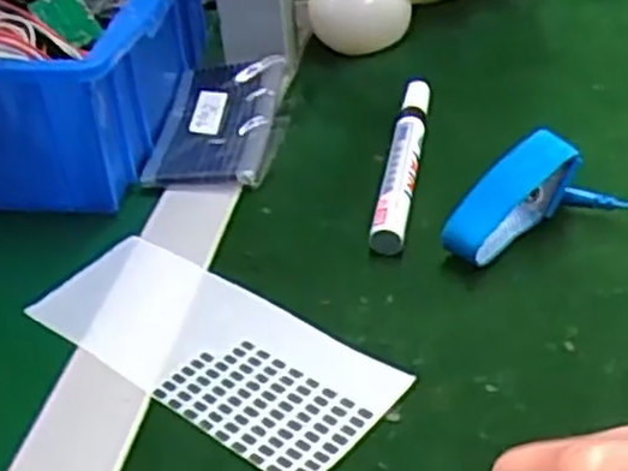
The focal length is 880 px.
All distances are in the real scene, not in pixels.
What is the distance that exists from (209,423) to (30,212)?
18.8 cm

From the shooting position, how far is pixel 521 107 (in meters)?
0.496

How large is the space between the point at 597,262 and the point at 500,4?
11.50 inches

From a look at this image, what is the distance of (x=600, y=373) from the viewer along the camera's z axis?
32.7cm

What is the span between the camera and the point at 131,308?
36.4 centimetres

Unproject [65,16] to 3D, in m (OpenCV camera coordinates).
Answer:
(-0.127, -0.112, 0.444)

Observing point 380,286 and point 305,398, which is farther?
point 380,286

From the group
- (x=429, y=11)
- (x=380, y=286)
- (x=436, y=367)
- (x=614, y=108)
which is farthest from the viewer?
(x=429, y=11)

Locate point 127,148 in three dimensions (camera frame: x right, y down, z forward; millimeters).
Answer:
(-94, -44, 440)

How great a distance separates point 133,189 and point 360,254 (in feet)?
0.427

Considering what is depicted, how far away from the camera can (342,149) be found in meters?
0.479

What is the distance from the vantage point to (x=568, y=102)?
491 millimetres

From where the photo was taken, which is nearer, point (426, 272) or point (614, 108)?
point (426, 272)

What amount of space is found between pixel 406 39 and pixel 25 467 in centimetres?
35.0

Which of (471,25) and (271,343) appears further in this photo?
(471,25)

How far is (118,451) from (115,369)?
40mm

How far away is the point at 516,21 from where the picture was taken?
59.1 centimetres

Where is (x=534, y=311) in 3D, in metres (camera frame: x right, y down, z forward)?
(0.089, 0.031, 0.355)

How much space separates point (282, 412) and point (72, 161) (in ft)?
0.574

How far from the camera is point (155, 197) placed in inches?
17.51

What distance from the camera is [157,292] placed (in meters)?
0.374

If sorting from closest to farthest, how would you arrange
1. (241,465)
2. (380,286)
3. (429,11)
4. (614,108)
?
(241,465) → (380,286) → (614,108) → (429,11)

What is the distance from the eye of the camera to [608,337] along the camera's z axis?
0.342 metres
